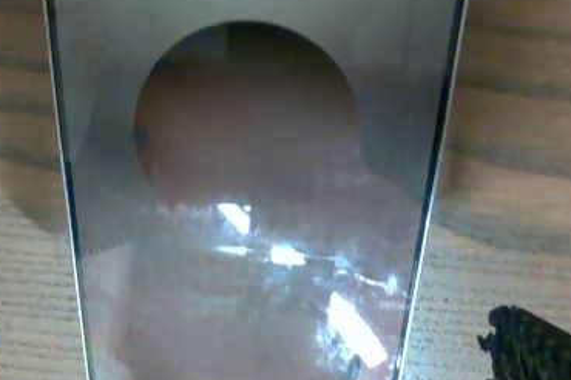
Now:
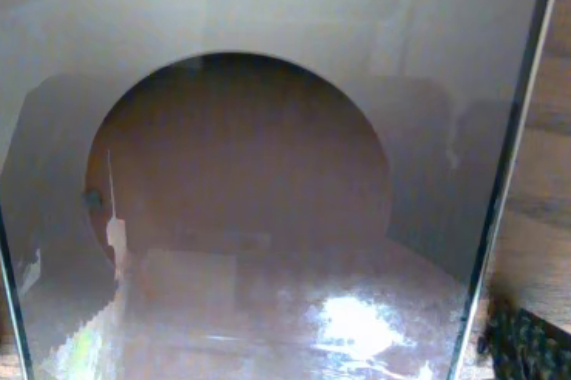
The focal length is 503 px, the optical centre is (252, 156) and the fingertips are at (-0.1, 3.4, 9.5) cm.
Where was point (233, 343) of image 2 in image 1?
[243, 255]
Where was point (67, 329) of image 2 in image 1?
[113, 245]
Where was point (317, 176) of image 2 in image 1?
[309, 123]
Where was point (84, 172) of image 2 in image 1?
[133, 115]
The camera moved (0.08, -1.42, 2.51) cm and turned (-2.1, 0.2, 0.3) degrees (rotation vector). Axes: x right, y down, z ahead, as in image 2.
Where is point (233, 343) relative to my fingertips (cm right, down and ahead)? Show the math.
Same point in image 1: (243, 255)
Lens distortion: small
With the camera's turn undone = (243, 255) rotated by (2.1, -0.2, -0.3) degrees = (242, 236)
Shift in y = 236 - 343 = -107 px
Pixels from centre = 236 - 156 = 80 px
Depth = (focal length · move down - pixels from centre · move ahead) / shift = (503 · (-1.42) - 80 · 2.51) / (-107) = (-714.26 - 200.8) / (-107) = -915.06 / (-107) = 8.6 cm
Right of the camera = (x - centre x) · depth / focal length = (233 - 252) · 8.6 / 503 = -0.3 cm
Down from the camera = (y - centre y) · depth / focal length = (343 - 156) · 8.6 / 503 = 3.2 cm
Offset = (right, down, depth) - fingertips = (-0.3, 3.2, 8.6) - (-0.1, 3.4, 9.5) = (-0.2, -0.2, -0.9) cm
Between the fingers? yes
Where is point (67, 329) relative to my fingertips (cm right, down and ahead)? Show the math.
Same point in image 1: (113, 245)
Lens distortion: small
With the camera's turn undone = (113, 245) rotated by (2.1, -0.2, -0.3) degrees = (112, 227)
Shift in y = 227 - 329 = -102 px
Pixels from centre = 227 - 156 = 71 px
Depth = (focal length · move down - pixels from centre · move ahead) / shift = (503 · (-1.42) - 71 · 2.51) / (-102) = (-714.26 - 178.21) / (-102) = -892.47 / (-102) = 8.7 cm
Right of the camera = (x - centre x) · depth / focal length = (67 - 252) · 8.7 / 503 = -3.2 cm
Down from the camera = (y - centre y) · depth / focal length = (329 - 156) · 8.7 / 503 = 3.0 cm
Offset = (right, down, depth) - fingertips = (-3.2, 3.0, 8.7) - (-0.1, 3.4, 9.5) = (-3.1, -0.4, -0.8) cm
Between the fingers? maybe
